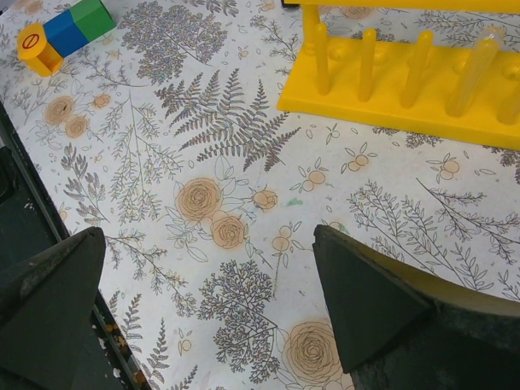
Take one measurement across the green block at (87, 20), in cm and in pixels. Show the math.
Real span: about 3.9 cm
Opposite edges: (77, 27), (105, 9)
Apparent span = sqrt((105 - 77)^2 + (27 - 9)^2) = 33 px
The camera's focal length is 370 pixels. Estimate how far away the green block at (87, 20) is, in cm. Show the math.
Distance from the camera = focal length * real span / apparent span = 370 * 3.9 / 33 = 43.7 cm
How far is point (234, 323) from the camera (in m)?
0.264
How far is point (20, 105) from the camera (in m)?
0.442
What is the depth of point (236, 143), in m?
0.327
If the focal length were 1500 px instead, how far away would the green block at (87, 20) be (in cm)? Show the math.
Distance from the camera = focal length * real span / apparent span = 1500 * 3.9 / 33 = 177.3 cm
